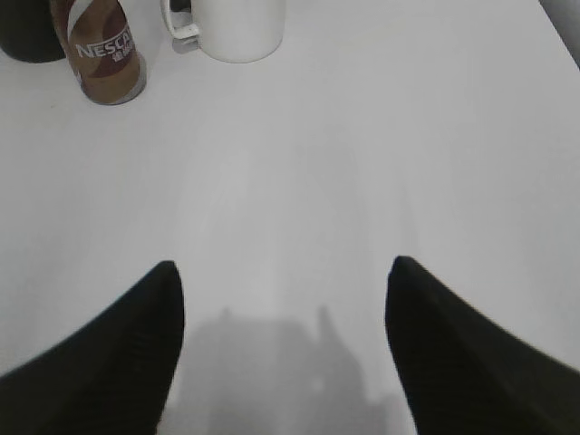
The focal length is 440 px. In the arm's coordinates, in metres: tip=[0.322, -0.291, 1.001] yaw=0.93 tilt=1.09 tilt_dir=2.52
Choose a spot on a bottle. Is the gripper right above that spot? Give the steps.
Bottle: at (91, 27)
Where the gripper would land: (293, 425)
Offset right in the picture ≈ -0.142 m
Offset up in the picture ≈ 0.250 m
Picture right, in the arm's axes = (cos(yaw), sin(yaw)) = (cos(0.93), sin(0.93)) = (0.598, 0.802)
Picture up, in the arm's axes = (-sin(yaw), cos(yaw)) = (-0.802, 0.598)
Move = offset right * picture right + offset up * picture up = -0.142 * (0.598, 0.802) + 0.250 * (-0.802, 0.598) = (-0.285, 0.036) m
Target = tip + move = (0.322, -0.291) + (-0.285, 0.036) = (0.037, -0.255) m
Distance to move = sqrt((-0.285)^2 + 0.036^2) = 0.287 m
Lined up (within 0.02 m)? 0.287 >= 0.02, so no
